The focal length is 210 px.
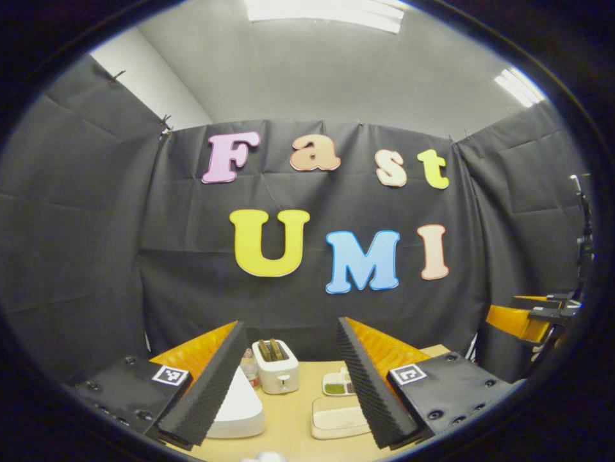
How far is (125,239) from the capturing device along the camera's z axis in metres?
0.70

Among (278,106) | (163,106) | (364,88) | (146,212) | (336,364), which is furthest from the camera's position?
(278,106)

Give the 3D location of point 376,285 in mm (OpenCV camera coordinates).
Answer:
(315, 275, 859)

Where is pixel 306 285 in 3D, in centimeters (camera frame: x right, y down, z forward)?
(-0.2, 27.3, 87.8)

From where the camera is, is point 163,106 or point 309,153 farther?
point 163,106

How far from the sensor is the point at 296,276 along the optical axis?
88.4 centimetres

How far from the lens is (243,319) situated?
32.71 inches

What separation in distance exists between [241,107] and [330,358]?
10.143ft

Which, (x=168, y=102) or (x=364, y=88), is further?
(x=364, y=88)

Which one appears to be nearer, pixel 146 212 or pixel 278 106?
pixel 146 212

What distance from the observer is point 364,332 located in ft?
0.40

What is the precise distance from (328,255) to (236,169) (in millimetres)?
679

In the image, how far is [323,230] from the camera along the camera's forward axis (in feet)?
3.01

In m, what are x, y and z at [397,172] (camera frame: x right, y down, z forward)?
(0.476, -0.346, 0.959)

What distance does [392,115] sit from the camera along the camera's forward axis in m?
2.09

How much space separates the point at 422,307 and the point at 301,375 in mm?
635

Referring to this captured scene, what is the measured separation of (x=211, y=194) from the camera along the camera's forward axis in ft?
3.05

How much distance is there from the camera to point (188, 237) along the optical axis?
870 mm

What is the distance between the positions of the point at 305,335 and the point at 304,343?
0.05 metres

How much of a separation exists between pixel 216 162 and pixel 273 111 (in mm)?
1915

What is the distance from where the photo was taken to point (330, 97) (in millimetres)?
1994

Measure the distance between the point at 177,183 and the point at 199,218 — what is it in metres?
0.29

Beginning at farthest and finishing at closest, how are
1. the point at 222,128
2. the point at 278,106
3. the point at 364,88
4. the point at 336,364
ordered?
the point at 278,106 > the point at 364,88 > the point at 222,128 > the point at 336,364
